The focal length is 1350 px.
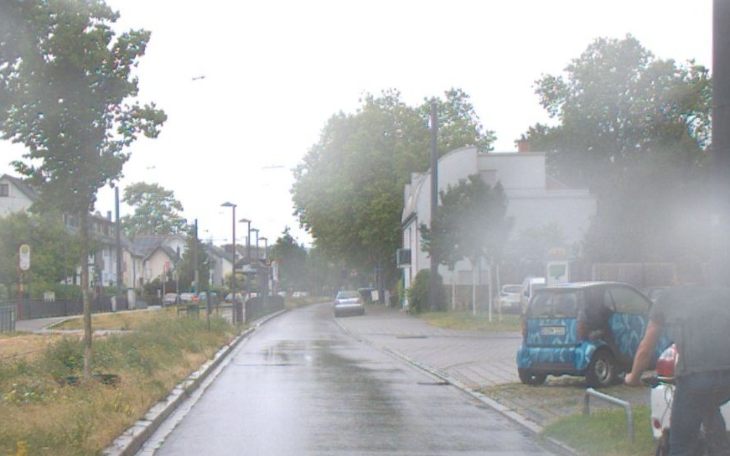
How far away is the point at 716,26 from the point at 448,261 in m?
57.5

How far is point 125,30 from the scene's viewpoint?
1731 centimetres

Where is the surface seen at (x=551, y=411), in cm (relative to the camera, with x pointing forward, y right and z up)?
(1689, 231, -217)

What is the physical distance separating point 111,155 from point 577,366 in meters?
7.71

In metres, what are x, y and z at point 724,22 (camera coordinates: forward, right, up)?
(15.26, 3.96, 2.16)

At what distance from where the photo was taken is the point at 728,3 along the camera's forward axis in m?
15.3

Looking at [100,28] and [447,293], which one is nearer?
[100,28]

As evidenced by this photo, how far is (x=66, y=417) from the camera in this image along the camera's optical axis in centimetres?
1334

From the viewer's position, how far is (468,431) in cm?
1465

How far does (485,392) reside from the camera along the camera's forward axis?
775 inches

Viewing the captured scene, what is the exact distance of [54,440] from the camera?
11.3m

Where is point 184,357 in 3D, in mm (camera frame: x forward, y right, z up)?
(25321, -3394, -2331)

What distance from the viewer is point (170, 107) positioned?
1724cm

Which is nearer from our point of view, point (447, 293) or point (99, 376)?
point (99, 376)

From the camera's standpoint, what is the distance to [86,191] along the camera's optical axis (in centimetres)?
1755

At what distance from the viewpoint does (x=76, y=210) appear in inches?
697

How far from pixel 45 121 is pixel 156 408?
426cm

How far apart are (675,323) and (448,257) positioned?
64747 mm

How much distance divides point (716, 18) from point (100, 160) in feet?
25.3

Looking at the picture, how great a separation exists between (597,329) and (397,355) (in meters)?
10.7
